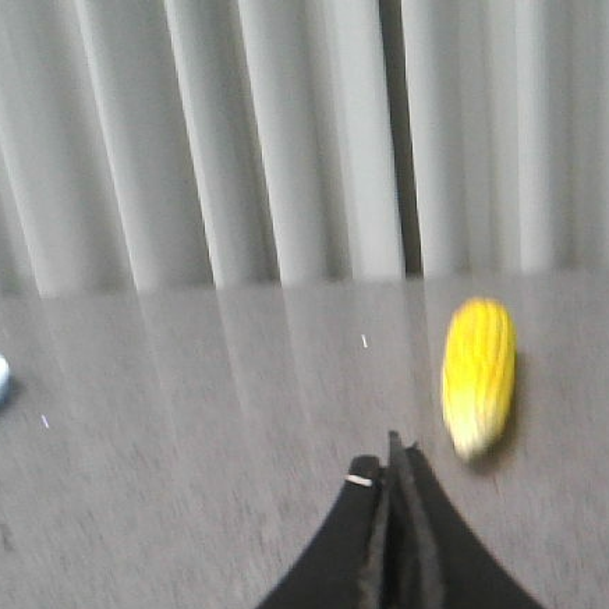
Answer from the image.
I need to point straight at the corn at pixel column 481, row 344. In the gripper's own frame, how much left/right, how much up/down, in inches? right 2.5, down 4.3
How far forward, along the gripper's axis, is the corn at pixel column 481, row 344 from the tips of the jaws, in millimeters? 334
